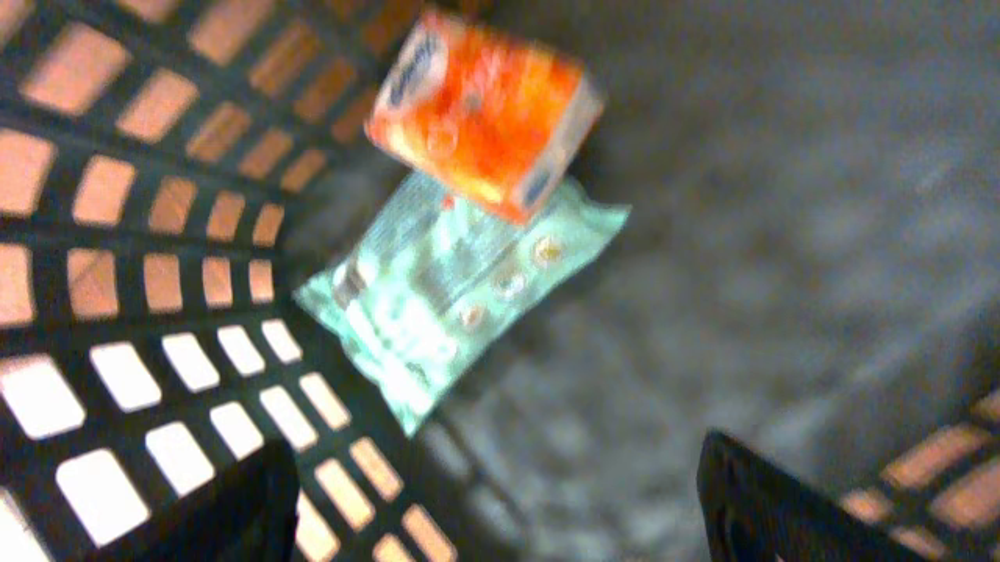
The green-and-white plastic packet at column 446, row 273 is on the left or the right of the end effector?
Left.
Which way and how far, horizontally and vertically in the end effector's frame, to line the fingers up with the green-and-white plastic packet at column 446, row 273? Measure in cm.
Left by 2.3 cm, down by 2.1 cm.
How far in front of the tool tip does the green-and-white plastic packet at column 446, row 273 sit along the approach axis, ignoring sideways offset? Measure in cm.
12.7 cm.
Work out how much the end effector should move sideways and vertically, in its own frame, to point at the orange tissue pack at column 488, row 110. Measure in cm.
Left by 0.4 cm, up by 4.8 cm.
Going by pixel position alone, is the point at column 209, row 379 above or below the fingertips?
Above.
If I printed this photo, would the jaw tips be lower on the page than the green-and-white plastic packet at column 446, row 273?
Yes.
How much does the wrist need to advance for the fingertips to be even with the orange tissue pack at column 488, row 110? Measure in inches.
4.5 in.
